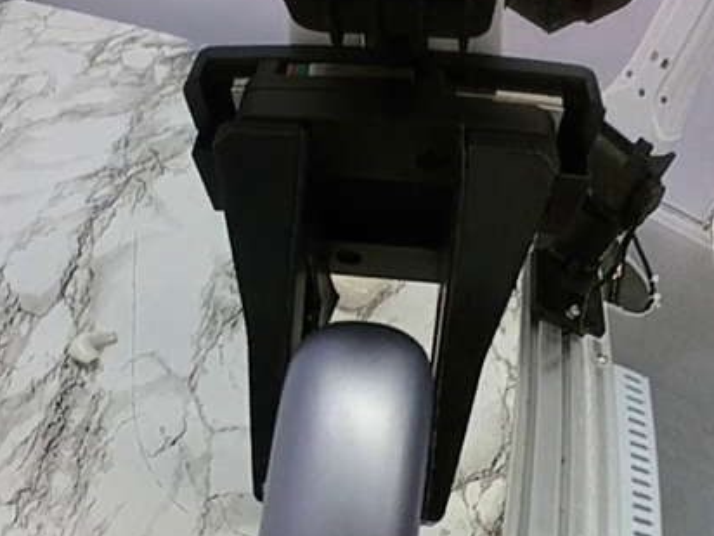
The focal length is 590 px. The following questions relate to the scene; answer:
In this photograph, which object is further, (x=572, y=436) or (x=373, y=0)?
(x=572, y=436)

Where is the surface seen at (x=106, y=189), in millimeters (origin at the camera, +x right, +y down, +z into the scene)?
(-196, -62, 428)

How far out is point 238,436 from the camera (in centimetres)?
31.6

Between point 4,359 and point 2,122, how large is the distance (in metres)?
0.268

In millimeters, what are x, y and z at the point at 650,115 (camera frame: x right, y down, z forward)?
(223, -117, 397)

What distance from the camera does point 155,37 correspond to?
2.084 feet

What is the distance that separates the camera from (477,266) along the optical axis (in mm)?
112

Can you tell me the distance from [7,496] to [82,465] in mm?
45

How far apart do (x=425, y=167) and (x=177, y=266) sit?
0.301 m

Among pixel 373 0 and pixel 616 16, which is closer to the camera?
pixel 373 0

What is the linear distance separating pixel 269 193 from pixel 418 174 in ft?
0.111

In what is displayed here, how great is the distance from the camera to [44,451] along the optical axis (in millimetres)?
272

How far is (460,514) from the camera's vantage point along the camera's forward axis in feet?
1.036

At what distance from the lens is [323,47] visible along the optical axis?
0.134 metres

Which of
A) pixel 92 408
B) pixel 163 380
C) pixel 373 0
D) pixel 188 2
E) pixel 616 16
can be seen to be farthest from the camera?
pixel 188 2

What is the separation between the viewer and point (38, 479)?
26.1cm

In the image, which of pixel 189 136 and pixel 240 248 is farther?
pixel 189 136

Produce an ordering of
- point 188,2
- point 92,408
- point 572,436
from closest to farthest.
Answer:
point 92,408 → point 572,436 → point 188,2

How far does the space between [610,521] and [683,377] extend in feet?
0.619

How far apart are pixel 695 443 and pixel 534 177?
1.363ft

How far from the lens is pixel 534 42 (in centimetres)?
60.4

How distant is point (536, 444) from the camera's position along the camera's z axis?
369 mm

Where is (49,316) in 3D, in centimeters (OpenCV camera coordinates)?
(-19.3, 2.9, 33.3)
